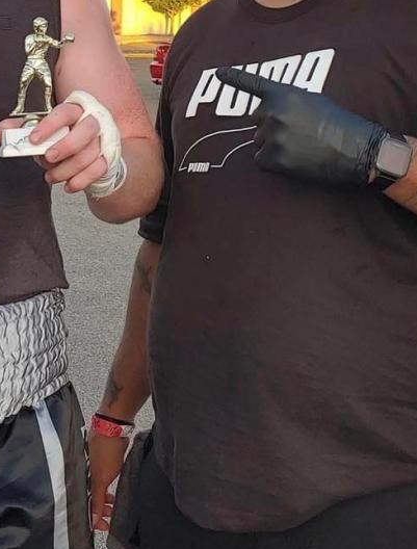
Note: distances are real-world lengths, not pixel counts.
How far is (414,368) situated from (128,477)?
72 centimetres

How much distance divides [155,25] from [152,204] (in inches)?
1919

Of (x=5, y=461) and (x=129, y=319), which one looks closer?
(x=5, y=461)

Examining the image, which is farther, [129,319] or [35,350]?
[129,319]

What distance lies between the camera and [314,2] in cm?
215

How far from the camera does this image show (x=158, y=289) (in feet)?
7.72

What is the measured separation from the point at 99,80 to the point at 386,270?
1.97 ft

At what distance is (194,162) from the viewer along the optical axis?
227 centimetres

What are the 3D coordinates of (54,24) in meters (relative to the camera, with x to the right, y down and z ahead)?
(-0.27, -0.43, 2.14)

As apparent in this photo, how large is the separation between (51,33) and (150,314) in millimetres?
586

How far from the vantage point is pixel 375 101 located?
2065 millimetres

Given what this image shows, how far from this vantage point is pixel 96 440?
269cm

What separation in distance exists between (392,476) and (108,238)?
23.8 feet

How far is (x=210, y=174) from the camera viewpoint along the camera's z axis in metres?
2.23

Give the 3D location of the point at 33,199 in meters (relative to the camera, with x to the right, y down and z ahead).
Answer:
(-0.30, -0.13, 2.15)

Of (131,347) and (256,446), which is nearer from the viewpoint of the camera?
(256,446)

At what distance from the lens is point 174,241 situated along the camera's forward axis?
7.56ft

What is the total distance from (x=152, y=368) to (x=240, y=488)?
0.33 m

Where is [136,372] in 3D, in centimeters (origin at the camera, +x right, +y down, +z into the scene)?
(-15, 21, 266)

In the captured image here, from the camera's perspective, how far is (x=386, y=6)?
2.07 meters

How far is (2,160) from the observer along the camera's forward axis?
6.89 ft
